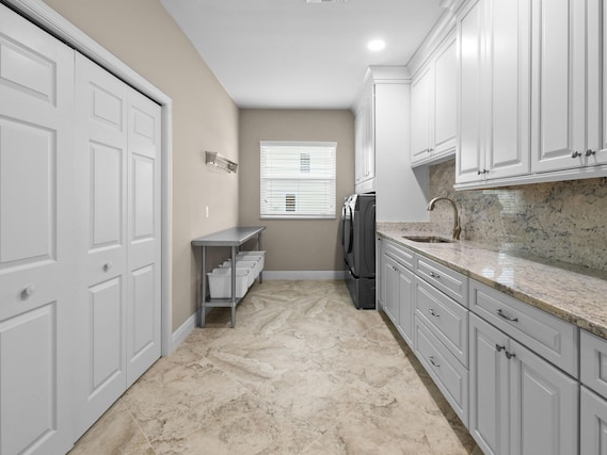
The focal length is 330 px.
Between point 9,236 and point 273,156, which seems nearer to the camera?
point 9,236

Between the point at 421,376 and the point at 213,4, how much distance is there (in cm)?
309

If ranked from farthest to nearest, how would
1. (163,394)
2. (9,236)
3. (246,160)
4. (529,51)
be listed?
(246,160) > (163,394) > (529,51) > (9,236)

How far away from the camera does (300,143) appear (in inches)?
202

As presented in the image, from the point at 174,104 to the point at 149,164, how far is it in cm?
65

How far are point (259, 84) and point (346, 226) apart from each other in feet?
6.84

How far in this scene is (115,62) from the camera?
6.08 feet

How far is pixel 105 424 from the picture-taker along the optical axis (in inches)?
69.7

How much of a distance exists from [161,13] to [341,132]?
3.16m

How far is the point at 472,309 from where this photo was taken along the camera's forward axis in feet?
4.88

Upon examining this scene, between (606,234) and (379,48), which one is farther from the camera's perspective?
(379,48)

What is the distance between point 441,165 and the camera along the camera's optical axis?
10.8 feet

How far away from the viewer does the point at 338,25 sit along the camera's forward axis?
2734 mm

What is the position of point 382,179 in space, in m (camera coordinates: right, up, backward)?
(0.87, 0.53, -3.56)

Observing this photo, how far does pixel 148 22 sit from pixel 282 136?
9.78 feet

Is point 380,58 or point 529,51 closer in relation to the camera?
point 529,51

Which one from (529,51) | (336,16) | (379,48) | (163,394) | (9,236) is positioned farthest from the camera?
(379,48)

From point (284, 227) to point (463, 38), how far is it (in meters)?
3.53

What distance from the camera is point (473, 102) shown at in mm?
2132

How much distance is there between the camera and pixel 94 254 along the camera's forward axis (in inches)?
68.8

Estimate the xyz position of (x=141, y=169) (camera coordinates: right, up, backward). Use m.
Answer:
(-1.08, 0.38, -2.21)

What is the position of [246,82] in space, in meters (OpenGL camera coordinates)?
(-0.69, 1.78, -4.03)

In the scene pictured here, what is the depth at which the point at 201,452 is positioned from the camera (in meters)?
1.57
